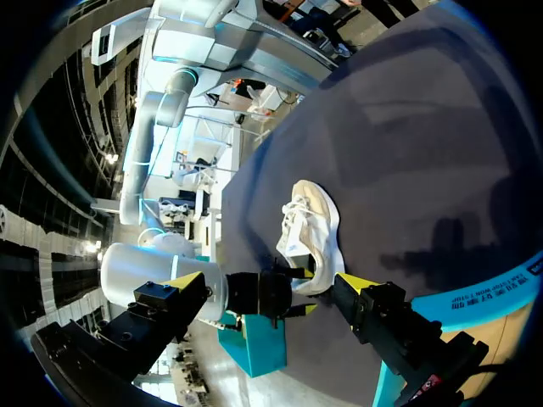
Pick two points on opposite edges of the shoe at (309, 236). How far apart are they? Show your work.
Physical size ≈ 12.9 cm
Edges: (279, 240), (336, 234)
Apparent size = √((336 − 279)² + (240 − 234)²) = 57 px
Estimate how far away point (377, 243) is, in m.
0.305
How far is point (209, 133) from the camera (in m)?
3.298
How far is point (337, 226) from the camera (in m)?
0.393
